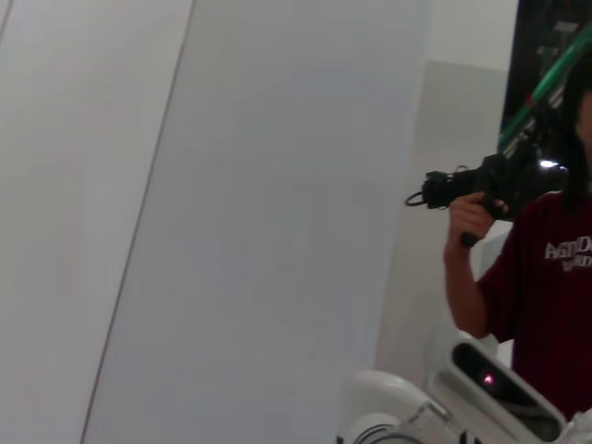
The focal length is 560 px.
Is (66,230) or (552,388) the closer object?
(66,230)

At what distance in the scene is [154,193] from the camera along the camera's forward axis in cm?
83.8

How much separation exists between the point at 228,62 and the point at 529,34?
4.920 meters

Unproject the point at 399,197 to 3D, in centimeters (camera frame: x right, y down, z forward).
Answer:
(16.4, -4.0, 84.4)

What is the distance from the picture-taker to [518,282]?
112.8 cm

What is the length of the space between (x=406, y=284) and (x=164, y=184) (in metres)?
1.231

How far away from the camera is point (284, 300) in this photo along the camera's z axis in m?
0.815

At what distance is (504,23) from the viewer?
198.0 centimetres

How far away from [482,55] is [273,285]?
1513 millimetres

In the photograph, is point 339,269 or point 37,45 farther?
point 339,269

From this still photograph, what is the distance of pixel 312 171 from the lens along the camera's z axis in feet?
2.772

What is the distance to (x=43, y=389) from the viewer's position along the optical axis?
0.664 meters

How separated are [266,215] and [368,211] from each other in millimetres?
151

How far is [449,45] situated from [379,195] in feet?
4.498

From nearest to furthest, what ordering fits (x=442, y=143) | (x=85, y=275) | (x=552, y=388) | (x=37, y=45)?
(x=37, y=45) → (x=85, y=275) → (x=552, y=388) → (x=442, y=143)

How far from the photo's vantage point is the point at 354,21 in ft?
2.888

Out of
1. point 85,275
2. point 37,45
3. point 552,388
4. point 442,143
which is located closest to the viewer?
point 37,45

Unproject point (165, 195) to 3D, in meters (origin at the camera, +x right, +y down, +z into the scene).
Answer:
(-0.185, -0.043, 0.838)

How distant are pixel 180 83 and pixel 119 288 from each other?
321 millimetres

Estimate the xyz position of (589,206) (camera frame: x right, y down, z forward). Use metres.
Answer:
(0.551, -0.033, 1.046)

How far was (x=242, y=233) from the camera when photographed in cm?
83.0

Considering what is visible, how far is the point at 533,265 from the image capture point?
109.8 cm

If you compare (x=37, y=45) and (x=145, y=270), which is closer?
(x=37, y=45)
